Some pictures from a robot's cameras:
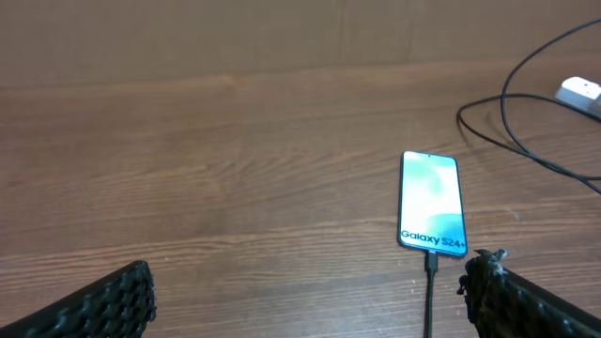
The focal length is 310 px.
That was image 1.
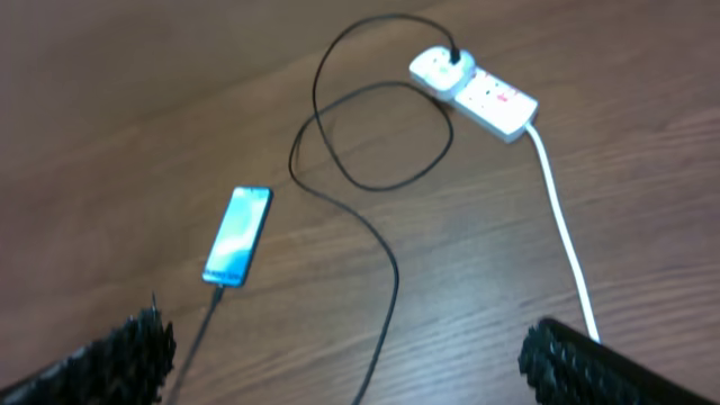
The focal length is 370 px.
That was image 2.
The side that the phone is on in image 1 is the right.
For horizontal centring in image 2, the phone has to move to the right.
